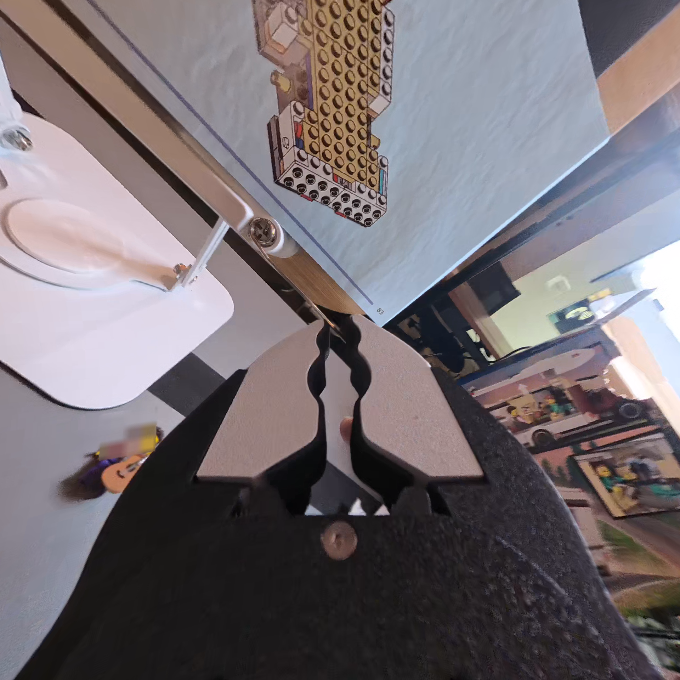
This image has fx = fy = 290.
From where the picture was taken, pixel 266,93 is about 95 millimetres away.
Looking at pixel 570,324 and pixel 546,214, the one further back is pixel 570,324.
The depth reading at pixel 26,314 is 171 millimetres.
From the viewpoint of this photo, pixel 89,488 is 158 millimetres away.
